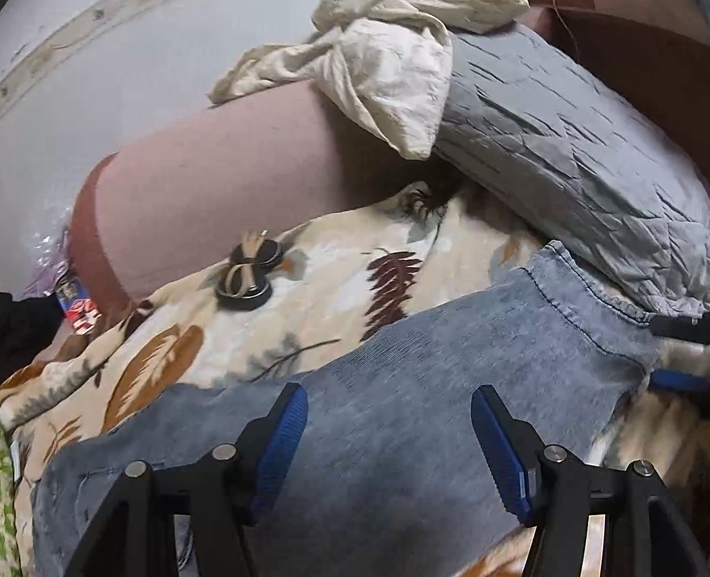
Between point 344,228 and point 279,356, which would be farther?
point 344,228

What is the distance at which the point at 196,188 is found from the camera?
0.41m

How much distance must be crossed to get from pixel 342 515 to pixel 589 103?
1.756ft

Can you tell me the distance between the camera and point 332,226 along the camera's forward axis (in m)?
0.42

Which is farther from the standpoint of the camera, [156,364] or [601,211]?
[156,364]

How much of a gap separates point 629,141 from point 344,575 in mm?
511

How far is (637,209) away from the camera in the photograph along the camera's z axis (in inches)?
8.75

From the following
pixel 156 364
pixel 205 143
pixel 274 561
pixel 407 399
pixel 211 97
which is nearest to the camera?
pixel 274 561

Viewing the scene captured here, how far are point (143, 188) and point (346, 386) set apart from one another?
1.355 feet

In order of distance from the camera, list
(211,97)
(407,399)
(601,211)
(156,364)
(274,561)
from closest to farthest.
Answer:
(274,561), (407,399), (601,211), (156,364), (211,97)

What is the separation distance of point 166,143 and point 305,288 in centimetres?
35.0

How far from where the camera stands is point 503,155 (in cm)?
30.8

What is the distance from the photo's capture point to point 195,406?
0.769 ft

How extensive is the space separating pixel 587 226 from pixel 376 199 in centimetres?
30.1

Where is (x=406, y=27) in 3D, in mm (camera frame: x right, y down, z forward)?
(61, -374, 345)

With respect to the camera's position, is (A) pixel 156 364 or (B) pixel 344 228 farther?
(B) pixel 344 228

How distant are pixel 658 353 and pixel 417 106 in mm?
346

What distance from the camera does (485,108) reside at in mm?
301

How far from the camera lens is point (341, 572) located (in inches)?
5.33

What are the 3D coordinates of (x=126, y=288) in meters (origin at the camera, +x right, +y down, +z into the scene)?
(-0.357, -0.004, 0.410)

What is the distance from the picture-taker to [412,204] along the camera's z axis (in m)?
0.42

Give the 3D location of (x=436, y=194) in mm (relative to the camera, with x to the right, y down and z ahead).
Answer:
(109, -131, 420)

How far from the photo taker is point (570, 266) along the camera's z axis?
27.4 cm
